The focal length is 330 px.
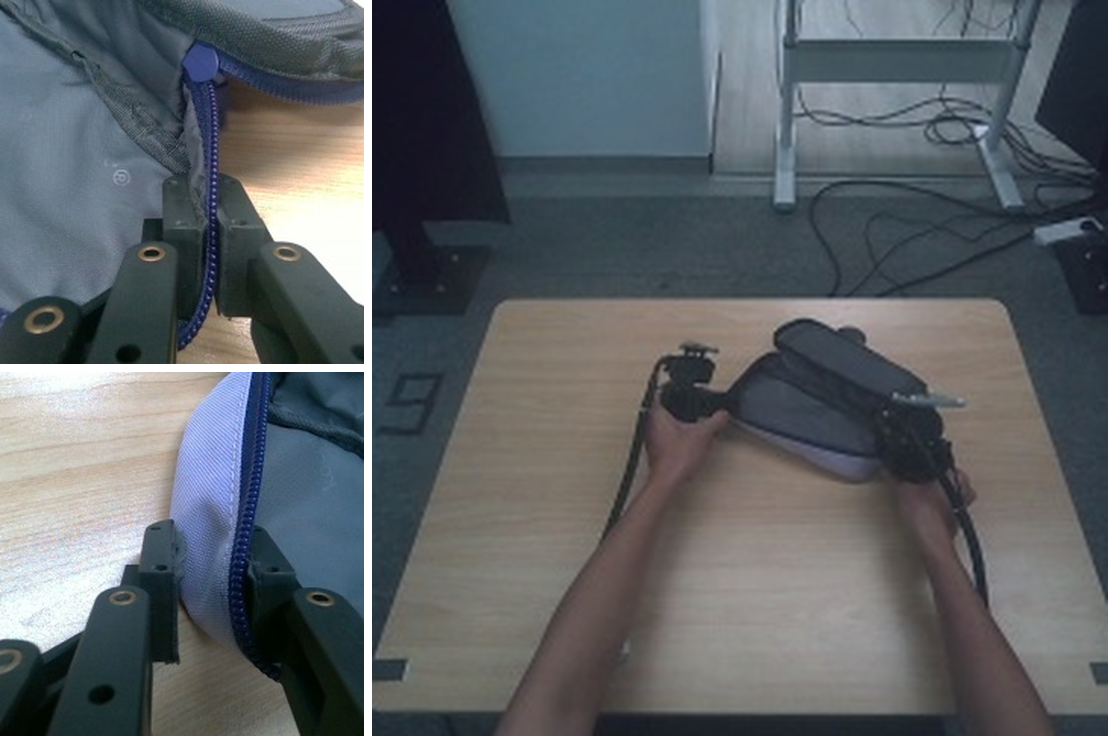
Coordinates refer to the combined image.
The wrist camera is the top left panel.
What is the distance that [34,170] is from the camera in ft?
0.398

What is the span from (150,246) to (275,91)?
0.060 m

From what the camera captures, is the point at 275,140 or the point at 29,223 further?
the point at 275,140

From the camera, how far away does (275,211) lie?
0.405ft

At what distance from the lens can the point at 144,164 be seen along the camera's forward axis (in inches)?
4.83

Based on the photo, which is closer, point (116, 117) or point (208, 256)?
point (208, 256)

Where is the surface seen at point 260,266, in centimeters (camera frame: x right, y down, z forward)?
(1.6, 1.8, 6.9)

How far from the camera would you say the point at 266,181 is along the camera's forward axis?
129 millimetres

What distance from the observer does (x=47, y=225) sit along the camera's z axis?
10.7 cm

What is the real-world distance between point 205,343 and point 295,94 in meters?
0.085

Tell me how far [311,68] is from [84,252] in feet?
0.272

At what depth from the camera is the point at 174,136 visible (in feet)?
0.403

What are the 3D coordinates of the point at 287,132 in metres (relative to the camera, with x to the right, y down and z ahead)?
(0.044, -0.021, 0.139)

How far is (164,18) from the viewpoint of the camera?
0.310 feet

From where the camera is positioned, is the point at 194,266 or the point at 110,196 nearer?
the point at 194,266

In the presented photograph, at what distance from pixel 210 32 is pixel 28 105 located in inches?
3.72

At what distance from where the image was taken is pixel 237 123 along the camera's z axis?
0.468ft
